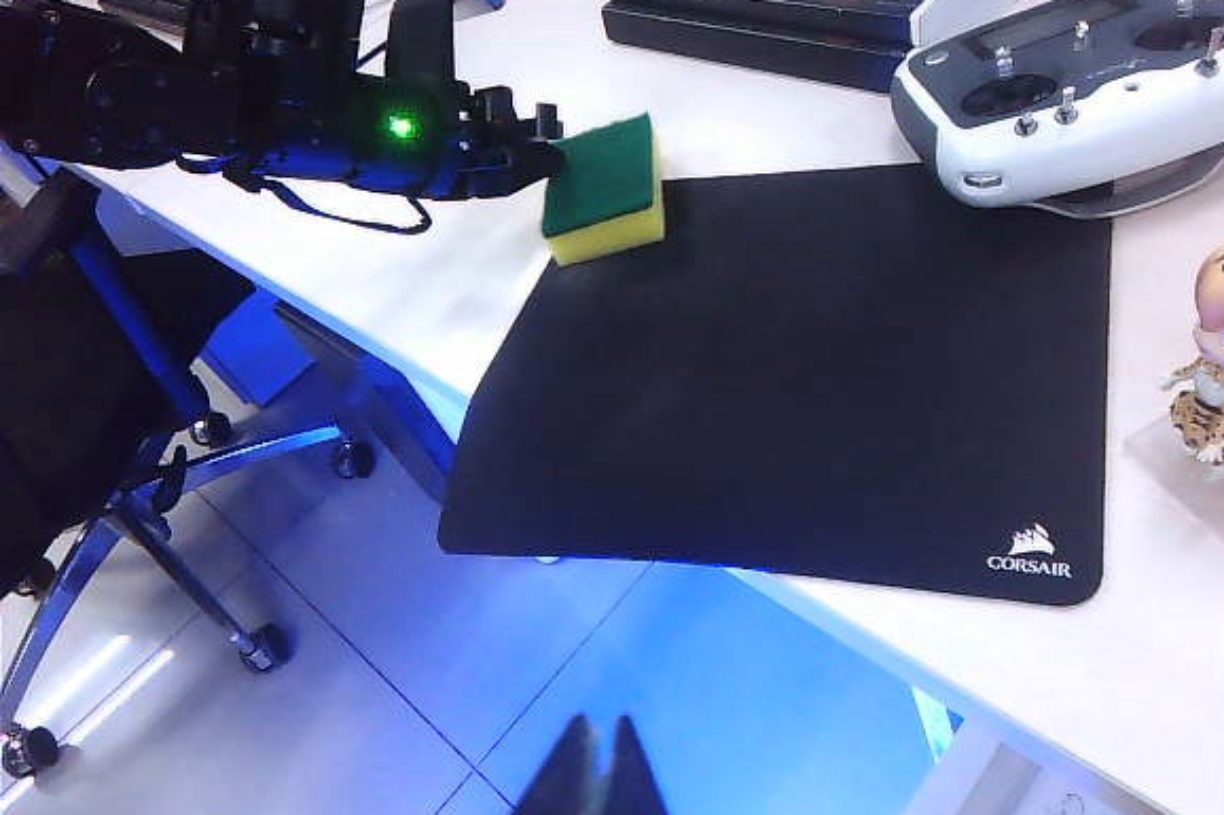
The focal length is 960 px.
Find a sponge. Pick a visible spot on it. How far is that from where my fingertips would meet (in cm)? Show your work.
Where the fingertips would meet: at (600, 731), depth: about 9.6 cm
Sponge: at (606, 191), depth: about 57.4 cm
Forward = object depth - fingertip depth = 57.4 - 9.6 = 47.8 cm
Right of the fingertips: about -4.1 cm
Down from the fingertips: about -13.6 cm
Straight-line distance = sqrt(forward^2 + right^2 + down^2) = sqrt(47.8^2 + (-4.1)^2 + (-13.6)^2) = 49.9 cm
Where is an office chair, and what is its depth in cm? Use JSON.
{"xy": [85, 403], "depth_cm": 125.9}
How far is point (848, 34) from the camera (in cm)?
62.1
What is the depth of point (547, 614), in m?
1.346
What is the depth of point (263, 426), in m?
1.847
